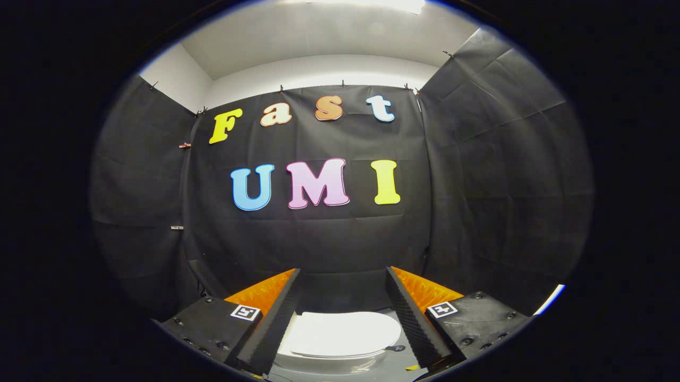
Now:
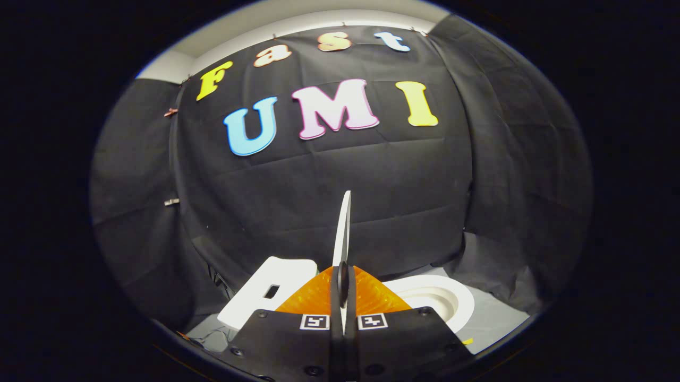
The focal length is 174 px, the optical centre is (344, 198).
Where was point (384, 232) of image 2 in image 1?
[344, 283]
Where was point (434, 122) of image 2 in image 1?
[397, 200]
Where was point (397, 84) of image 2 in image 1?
[372, 163]
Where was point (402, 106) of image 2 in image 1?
[372, 185]
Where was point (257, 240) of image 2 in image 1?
[245, 273]
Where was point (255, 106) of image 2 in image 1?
[256, 169]
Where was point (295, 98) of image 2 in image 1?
[288, 171]
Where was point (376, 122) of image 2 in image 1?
[347, 201]
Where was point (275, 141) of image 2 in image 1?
[269, 205]
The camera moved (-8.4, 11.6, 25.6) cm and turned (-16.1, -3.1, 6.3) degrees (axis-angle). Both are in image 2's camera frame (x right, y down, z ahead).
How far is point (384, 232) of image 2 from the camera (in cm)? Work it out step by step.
Same point in image 1: (344, 283)
Lens distortion: too large to triangulate
Depth by eye ≈ 79.1 cm
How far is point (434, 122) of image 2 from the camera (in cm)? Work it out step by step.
Same point in image 1: (397, 200)
Lens distortion: too large to triangulate
Depth by eye ≈ 68.8 cm
